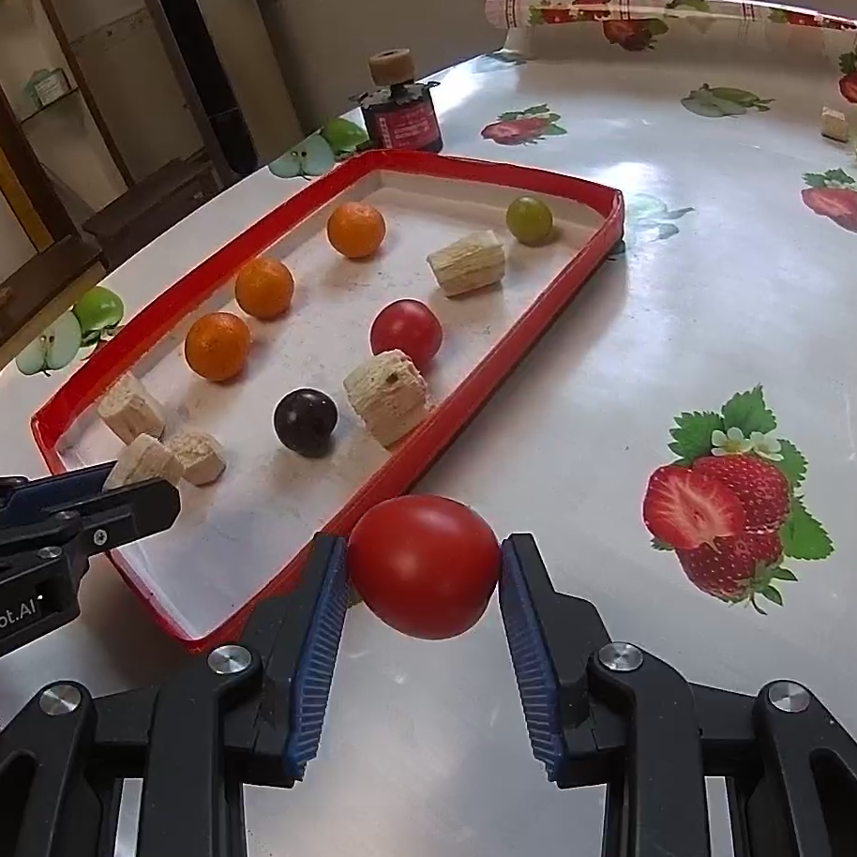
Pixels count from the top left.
Q: If this photo were flipped upside down, would the beige chunk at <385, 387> appear above the green fruit at <532, 222>?
A: Yes
Q: From the camera's view, the space between the green fruit at <532, 222> and the beige chunk lies on which side of the beige chunk, left or right?
A: Right
Q: For a time-of-flight sensor at the lens, would the beige chunk or the red tomato at <422, 557> return its echo earlier? Answer the beige chunk or the red tomato at <422, 557>.
A: The red tomato
Q: Which side of the green fruit at <532, 222> would I tap, right or left as seen in the image, to move it closer to the beige chunk?
A: Right
